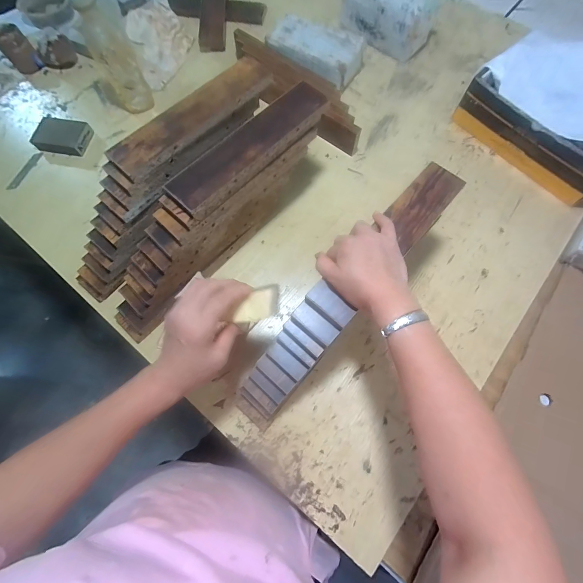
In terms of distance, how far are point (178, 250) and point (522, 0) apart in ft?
3.83

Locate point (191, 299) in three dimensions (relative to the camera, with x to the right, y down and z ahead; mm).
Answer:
(-109, 9, 325)

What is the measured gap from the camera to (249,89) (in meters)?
0.47

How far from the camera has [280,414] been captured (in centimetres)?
46.9

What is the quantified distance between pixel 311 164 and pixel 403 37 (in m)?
0.39

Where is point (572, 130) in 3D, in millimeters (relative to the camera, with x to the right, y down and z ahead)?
(505, -289, 538)

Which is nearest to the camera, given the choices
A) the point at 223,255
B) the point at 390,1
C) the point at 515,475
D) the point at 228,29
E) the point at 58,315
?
the point at 515,475

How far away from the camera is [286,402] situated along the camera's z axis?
0.47 metres

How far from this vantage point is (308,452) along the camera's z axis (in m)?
0.45

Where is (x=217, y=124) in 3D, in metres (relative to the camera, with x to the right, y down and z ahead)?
(-0.117, -0.261, 0.469)

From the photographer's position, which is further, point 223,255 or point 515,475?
point 223,255

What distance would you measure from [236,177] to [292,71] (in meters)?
0.37

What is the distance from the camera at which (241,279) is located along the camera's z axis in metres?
0.54

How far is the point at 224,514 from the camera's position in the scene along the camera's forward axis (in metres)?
0.34

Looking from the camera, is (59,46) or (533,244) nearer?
(533,244)

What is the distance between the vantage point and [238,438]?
459 mm

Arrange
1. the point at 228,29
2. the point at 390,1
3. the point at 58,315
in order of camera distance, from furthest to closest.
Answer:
the point at 58,315, the point at 228,29, the point at 390,1

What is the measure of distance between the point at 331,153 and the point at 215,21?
0.47 metres

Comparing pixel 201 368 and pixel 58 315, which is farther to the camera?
pixel 58 315

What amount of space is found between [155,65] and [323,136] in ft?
1.46

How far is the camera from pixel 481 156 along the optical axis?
0.63 metres

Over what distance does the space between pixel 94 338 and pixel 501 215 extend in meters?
1.72

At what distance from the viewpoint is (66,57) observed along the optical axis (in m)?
0.69
